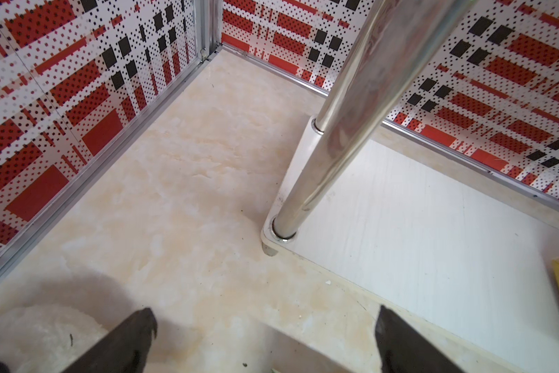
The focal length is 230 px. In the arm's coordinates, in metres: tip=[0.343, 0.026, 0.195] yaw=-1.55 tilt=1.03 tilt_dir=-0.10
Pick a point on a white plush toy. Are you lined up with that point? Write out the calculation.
White plush toy: pixel (16, 343)
Spot straight below the gripper: (227, 333)
Gap right in the picture ≈ -0.149 m
Gap up in the picture ≈ -0.008 m
Picture right, in the arm's axes = (cos(yaw), sin(yaw)) = (cos(-1.55), sin(-1.55)) = (0.021, -1.000)
Picture up, in the arm's axes = (-sin(yaw), cos(yaw)) = (1.000, 0.021)
Move = gap right × picture right + gap up × picture up = -0.149 × (0.021, -1.000) + (-0.008) × (1.000, 0.021) = (-0.011, 0.149) m
New position = tip + move = (0.343, 0.026) + (-0.011, 0.149) = (0.332, 0.175) m
Distance to move = √((-0.011)² + 0.149²) = 0.149 m
Lined up (within 0.02 m)? 0.149 ≥ 0.02, so no
